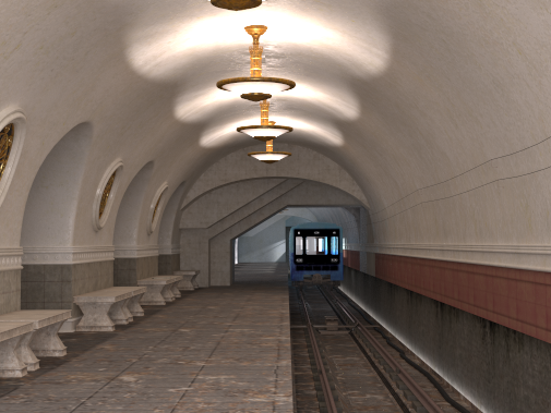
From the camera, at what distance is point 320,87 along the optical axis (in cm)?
1622

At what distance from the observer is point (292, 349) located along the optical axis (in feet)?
68.7

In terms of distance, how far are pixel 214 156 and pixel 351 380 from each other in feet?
32.2

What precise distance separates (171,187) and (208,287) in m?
5.72

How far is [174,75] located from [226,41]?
1319 millimetres

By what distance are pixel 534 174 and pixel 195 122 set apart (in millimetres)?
10401

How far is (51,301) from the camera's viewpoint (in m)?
14.0

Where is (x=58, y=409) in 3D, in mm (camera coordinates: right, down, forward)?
(-1658, 1548, 7488)

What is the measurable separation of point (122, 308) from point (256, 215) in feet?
44.0

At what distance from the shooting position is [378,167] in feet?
67.2

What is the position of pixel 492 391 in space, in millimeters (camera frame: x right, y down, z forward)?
(2747, 2343, 12285)

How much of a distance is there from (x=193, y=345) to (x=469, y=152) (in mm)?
4136

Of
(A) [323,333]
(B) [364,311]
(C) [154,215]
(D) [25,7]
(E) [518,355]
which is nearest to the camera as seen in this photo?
(D) [25,7]

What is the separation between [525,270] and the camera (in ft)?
33.1

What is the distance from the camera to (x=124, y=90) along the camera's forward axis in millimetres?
12948

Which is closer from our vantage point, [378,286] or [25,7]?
[25,7]

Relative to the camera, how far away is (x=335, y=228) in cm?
4001

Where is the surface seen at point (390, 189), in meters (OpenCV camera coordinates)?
(2.45, -0.38, 20.66)

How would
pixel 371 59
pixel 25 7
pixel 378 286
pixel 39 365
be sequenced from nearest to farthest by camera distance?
pixel 25 7, pixel 39 365, pixel 371 59, pixel 378 286

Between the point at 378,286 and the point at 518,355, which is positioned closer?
the point at 518,355

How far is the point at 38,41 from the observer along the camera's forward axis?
29.7 ft

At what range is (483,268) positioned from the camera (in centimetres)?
1223

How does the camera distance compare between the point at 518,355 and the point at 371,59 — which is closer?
the point at 518,355
